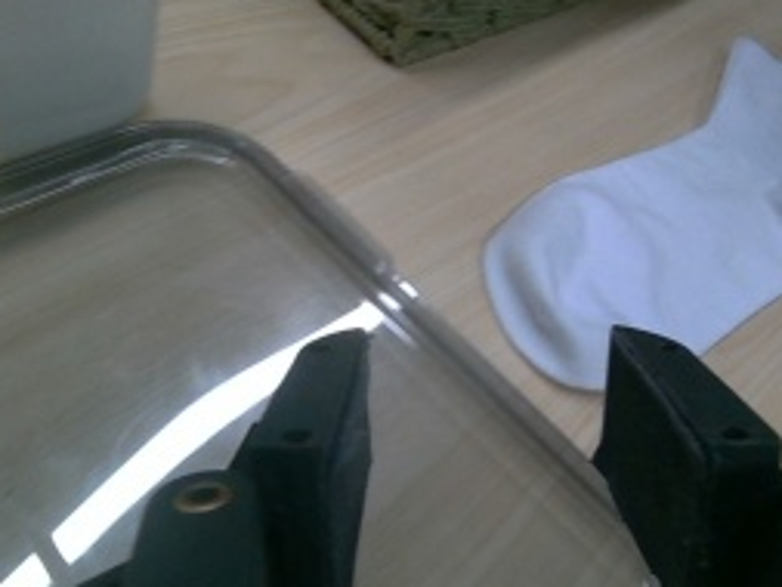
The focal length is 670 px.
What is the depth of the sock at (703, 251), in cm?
27.1
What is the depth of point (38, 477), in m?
0.14
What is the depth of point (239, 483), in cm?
7.2
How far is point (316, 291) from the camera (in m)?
0.19
